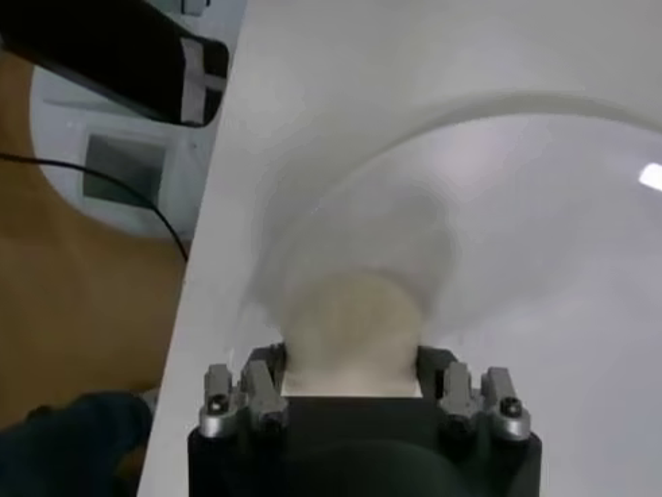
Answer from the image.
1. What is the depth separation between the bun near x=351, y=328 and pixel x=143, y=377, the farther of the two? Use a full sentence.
The offset in depth of pixel x=143, y=377 relative to the bun near x=351, y=328 is 857 mm.
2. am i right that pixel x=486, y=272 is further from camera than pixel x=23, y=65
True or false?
False
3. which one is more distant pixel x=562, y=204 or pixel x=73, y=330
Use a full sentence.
Between pixel x=562, y=204 and pixel x=73, y=330, the one lying at greater depth is pixel x=73, y=330.
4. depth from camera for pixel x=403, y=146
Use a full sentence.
The camera sees pixel x=403, y=146 at a depth of 233 mm.
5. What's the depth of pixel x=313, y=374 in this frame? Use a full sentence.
In camera coordinates, pixel x=313, y=374 has a depth of 224 mm.
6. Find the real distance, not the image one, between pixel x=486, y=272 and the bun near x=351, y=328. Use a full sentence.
A string stretched from pixel x=486, y=272 to the bun near x=351, y=328 would measure 82 mm.
